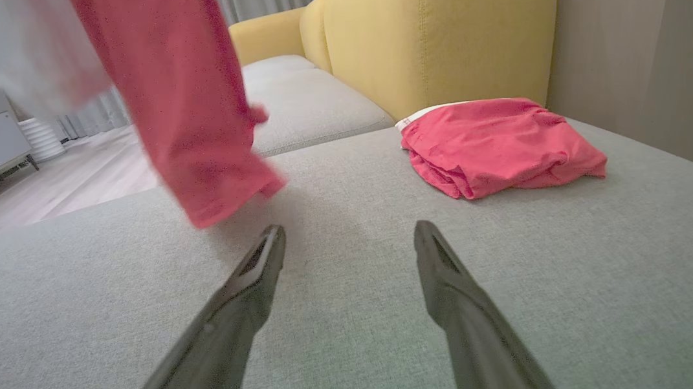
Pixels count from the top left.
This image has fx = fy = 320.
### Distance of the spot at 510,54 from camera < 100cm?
Yep

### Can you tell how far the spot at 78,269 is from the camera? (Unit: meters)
Roughly 0.309m

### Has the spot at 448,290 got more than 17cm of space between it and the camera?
Nope

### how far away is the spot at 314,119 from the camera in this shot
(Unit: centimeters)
Roughly 74.3cm

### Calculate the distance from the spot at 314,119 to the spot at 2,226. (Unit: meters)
Roughly 1.947m

